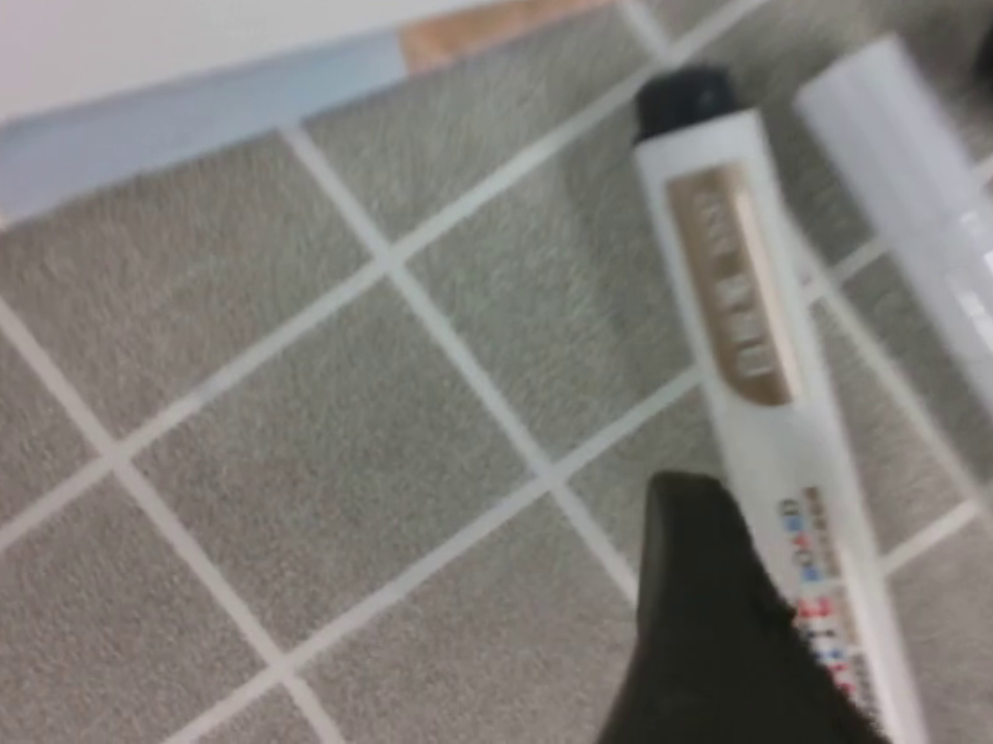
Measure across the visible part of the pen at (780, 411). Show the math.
True size: about 1.6 cm
Edge pixels: (715, 431), (833, 396)
Size in the image = sqrt((833 - 715)^2 + (431 - 396)^2) = 123 px
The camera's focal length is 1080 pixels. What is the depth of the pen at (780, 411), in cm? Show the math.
Depth = focal length * true size / size in the image = 1080 * 1.6 / 123 = 14.0 cm
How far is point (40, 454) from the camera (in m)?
0.152
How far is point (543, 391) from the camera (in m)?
0.153
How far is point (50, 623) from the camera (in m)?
0.154
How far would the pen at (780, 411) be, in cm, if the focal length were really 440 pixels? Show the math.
Depth = focal length * true size / size in the image = 440 * 1.6 / 123 = 5.7 cm
